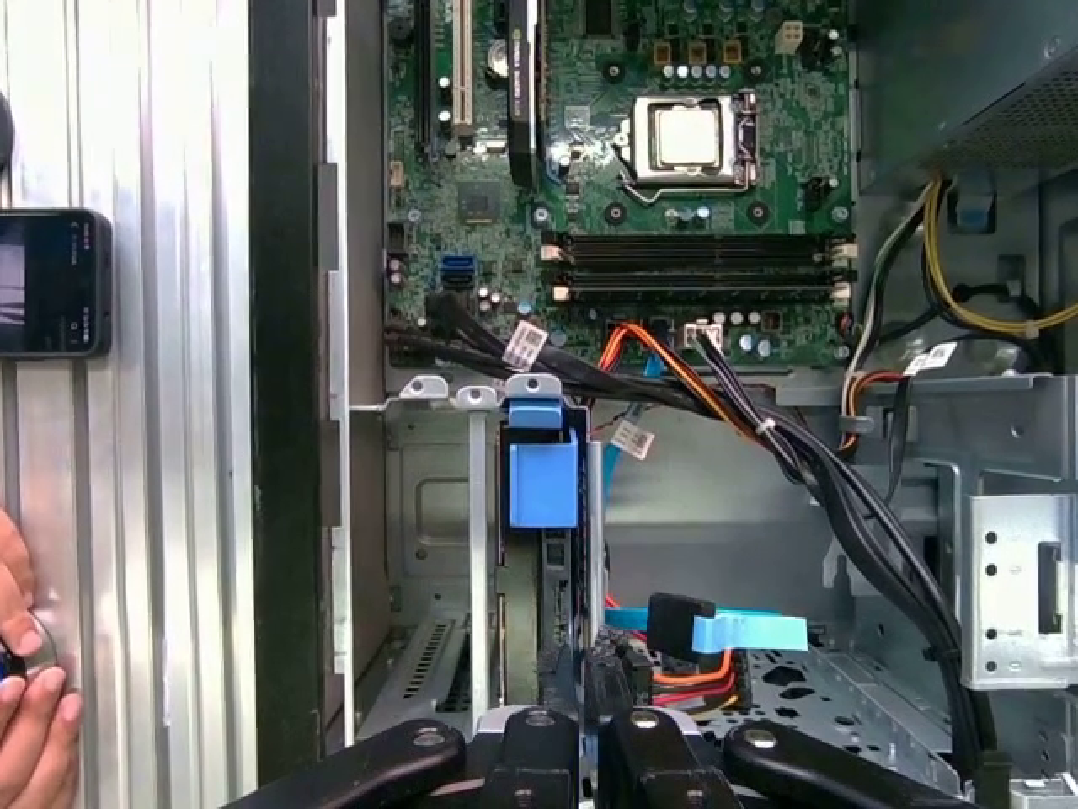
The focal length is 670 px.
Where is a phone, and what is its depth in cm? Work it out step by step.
Position in the image: (51, 283)
Edge pixels: (56, 209), (56, 358)
Size in pixels = 358 - 209 = 149 px
Actual size ≈ 7.9 cm
Distance from the camera = focal length · actual size / size in pixels = 670 · 7.9 / 149 = 35.5 cm
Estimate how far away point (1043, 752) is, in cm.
21.9
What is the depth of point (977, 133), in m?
0.28
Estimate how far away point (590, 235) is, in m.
0.34
